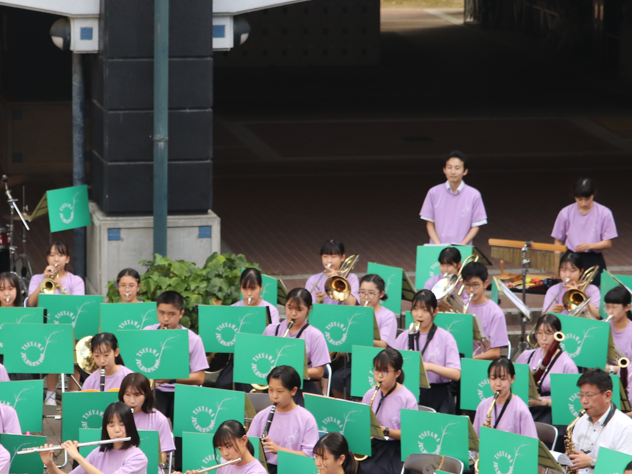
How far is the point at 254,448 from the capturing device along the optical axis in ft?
34.7

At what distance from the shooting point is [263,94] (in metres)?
30.8

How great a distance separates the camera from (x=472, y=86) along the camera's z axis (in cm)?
3169

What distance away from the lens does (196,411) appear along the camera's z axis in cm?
1113

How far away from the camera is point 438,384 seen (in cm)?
1238

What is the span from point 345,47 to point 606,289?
69.3 ft

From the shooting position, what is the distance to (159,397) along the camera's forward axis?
1268 centimetres

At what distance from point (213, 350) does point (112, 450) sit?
2889 mm

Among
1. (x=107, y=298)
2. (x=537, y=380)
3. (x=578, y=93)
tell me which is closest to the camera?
(x=537, y=380)

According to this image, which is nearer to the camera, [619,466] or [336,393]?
[619,466]

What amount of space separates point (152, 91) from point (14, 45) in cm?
721

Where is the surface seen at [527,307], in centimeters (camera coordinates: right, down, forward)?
(220, 73, 1677)

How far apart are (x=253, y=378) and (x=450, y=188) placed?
4150 millimetres

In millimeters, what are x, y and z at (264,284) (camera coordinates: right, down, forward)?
(-449, 416, 13878)

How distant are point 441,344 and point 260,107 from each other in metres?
17.4

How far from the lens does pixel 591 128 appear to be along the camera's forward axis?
27254 mm

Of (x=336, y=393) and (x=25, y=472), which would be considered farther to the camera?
(x=336, y=393)

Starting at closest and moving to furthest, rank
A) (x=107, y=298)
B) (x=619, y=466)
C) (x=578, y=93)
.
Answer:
(x=619, y=466) → (x=107, y=298) → (x=578, y=93)

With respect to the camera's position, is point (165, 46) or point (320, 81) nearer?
point (165, 46)

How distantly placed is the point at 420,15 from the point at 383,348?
33456 millimetres

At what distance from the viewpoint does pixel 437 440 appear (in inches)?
416

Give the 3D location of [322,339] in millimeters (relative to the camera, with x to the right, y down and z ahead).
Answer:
(52, 797, 12431)

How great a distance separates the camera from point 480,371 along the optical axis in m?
11.8
